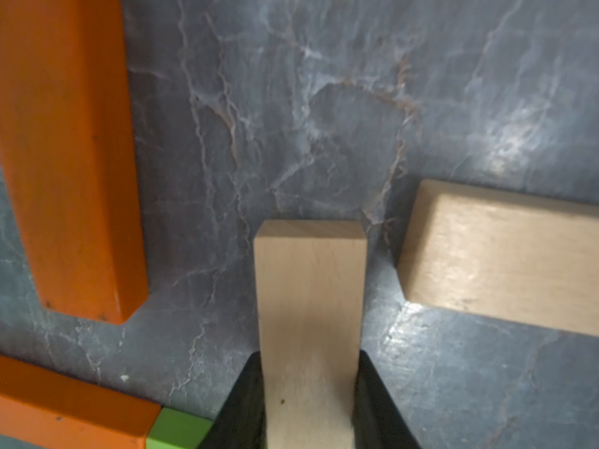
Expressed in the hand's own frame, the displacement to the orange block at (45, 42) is 65 mm to the left, 95 mm up and 12 mm forward.
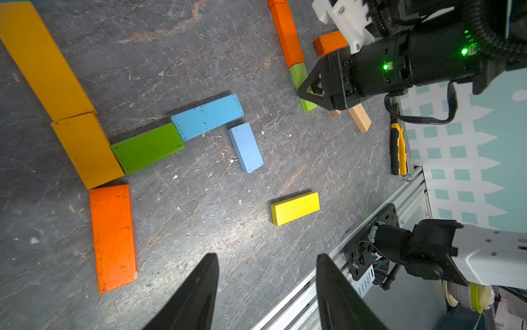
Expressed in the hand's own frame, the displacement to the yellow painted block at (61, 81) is 177 mm to the left, 73 mm up and 108 mm forward.
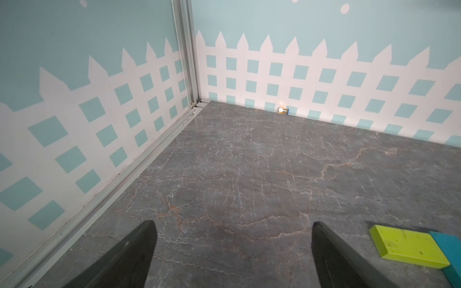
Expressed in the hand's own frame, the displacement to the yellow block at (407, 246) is 194 mm to the right, 92 mm down and 46 mm forward.
